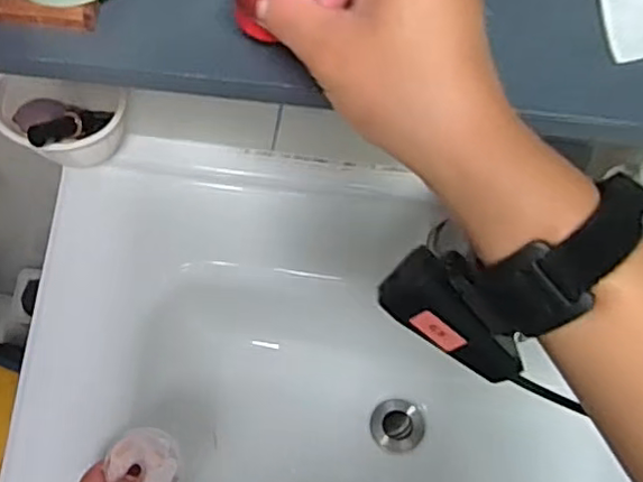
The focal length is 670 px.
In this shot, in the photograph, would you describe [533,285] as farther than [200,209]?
No

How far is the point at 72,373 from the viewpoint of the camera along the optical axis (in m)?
0.643

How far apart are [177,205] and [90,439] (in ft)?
0.877

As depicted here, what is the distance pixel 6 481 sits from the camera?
56.5 cm

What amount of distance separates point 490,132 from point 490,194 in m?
0.023

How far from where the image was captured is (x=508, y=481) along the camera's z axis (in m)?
0.848

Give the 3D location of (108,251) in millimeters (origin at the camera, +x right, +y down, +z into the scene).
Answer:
(-225, 10, 684)

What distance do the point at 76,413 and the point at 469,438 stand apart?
496mm

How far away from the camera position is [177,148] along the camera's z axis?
2.283 feet

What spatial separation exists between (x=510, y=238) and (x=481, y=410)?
25.07 inches

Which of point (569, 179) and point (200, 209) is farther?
point (200, 209)

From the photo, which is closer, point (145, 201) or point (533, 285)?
point (533, 285)

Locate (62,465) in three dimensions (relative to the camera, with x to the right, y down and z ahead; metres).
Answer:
(-0.260, 0.227, 0.615)

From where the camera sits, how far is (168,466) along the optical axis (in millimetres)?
508

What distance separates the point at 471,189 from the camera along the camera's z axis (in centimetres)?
28.9

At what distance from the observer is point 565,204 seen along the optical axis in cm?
28.3

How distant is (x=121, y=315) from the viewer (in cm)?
68.9

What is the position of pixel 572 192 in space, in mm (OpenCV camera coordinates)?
(90, -15, 285)

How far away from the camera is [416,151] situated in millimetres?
294

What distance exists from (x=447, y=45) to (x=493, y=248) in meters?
0.079

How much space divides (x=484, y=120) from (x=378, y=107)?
0.131ft
